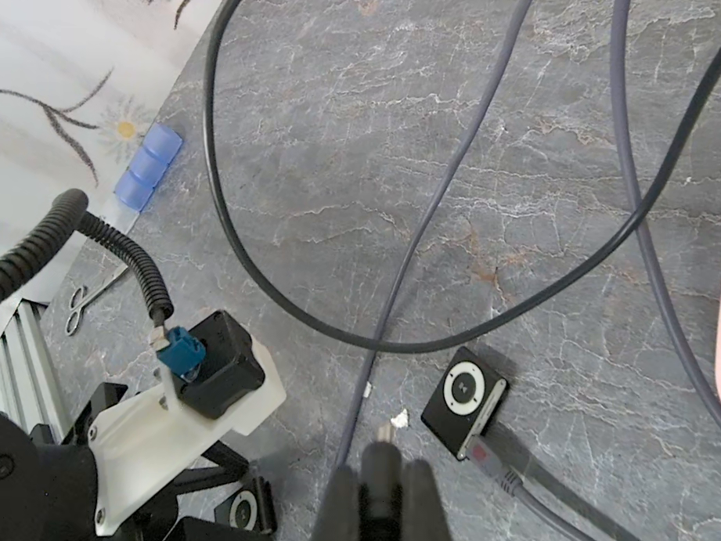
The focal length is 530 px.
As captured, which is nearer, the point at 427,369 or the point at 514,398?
the point at 514,398

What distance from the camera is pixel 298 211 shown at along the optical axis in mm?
402

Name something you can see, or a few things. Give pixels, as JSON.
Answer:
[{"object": "cable plug", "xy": [380, 452]}]

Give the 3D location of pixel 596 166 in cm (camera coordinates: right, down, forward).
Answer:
(12.0, -5.0, 26.2)

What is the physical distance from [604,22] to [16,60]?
61.1 centimetres

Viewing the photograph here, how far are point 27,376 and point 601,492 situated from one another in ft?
1.97

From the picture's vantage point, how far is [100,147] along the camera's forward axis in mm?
668

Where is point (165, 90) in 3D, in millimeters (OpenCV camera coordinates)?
(-258, -226, 686)

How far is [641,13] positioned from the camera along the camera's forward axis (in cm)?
26.8

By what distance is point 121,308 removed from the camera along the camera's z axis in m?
0.53

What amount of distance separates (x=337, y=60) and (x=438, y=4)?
9.9cm

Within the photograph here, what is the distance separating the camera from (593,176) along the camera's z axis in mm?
261

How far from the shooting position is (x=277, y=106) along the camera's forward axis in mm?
468

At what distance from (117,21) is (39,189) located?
0.21 meters

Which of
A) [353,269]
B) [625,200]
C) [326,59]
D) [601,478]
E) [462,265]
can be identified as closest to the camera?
[601,478]

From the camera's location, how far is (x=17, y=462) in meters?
0.17

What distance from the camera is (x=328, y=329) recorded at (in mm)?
343

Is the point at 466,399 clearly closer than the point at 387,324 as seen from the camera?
Yes
